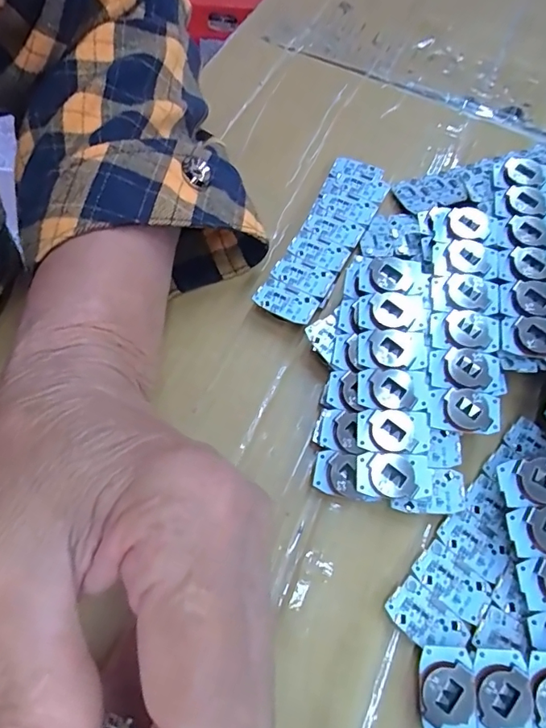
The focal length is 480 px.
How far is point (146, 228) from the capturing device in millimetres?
190

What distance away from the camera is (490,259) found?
227 mm

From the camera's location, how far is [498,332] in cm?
21.5

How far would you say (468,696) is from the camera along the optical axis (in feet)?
0.535

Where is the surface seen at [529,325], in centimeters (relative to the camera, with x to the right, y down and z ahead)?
(11.2, -1.7, 21.1)

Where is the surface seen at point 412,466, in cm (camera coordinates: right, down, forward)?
(5.7, 4.2, 19.7)

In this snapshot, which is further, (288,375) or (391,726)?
(288,375)

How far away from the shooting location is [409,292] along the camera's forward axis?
0.221 meters

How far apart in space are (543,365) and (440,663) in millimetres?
129

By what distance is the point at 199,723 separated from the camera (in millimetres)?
94

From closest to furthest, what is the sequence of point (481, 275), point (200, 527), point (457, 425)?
point (200, 527) < point (457, 425) < point (481, 275)

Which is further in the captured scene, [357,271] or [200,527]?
[357,271]

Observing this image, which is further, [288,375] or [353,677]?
[288,375]

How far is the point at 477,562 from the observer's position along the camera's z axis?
0.192m

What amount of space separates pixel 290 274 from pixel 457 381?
3.71 inches

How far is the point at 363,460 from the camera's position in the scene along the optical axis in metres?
0.201

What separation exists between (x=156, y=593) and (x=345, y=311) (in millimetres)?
157

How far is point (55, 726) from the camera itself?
0.344 ft

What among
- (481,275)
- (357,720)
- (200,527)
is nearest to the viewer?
(200,527)

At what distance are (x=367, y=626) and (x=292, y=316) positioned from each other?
0.134 metres

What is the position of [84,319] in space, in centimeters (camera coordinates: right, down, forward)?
(-6.3, -1.5, 16.1)

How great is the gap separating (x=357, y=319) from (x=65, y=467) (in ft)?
0.477

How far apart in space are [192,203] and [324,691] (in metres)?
0.195
